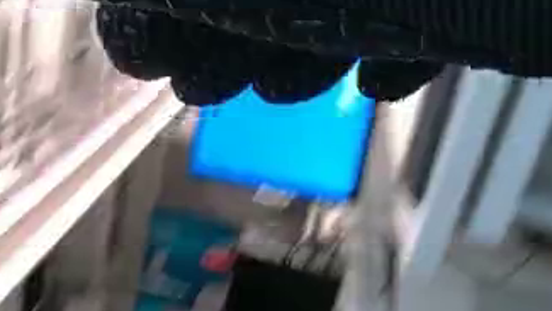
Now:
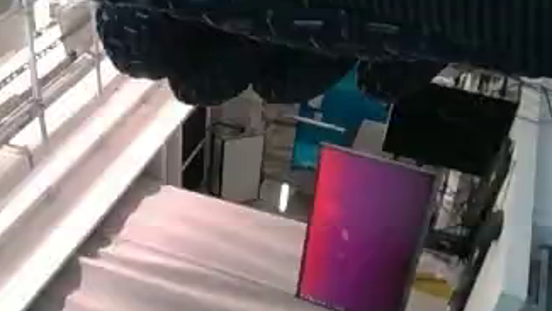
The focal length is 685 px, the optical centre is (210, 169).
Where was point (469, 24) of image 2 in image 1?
on the gripper
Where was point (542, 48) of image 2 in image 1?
on the gripper
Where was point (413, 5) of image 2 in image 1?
on the gripper
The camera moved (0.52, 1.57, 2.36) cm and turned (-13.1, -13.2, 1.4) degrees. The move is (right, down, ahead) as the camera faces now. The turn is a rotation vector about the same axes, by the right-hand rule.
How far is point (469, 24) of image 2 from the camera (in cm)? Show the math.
In image 1: it moves with the camera, so can't triangulate
Depth ≈ 6.7 cm
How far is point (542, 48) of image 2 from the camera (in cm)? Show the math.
In image 1: it moves with the camera, so can't triangulate
Depth ≈ 6.5 cm
